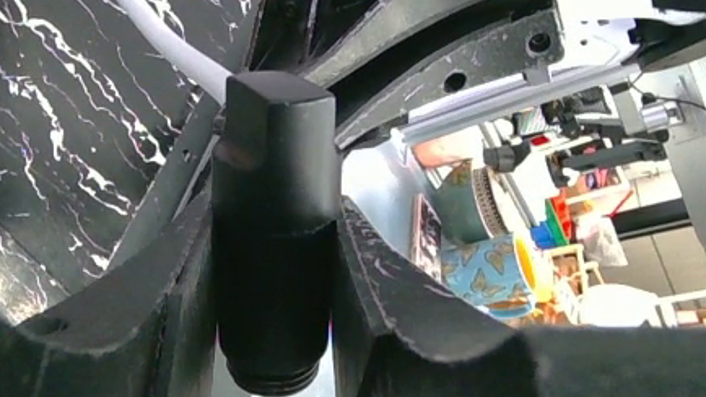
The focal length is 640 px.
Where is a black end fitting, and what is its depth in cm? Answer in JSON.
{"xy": [275, 222], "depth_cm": 11.6}
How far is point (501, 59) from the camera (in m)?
0.22
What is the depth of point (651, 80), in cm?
102.8
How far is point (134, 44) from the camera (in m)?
0.51
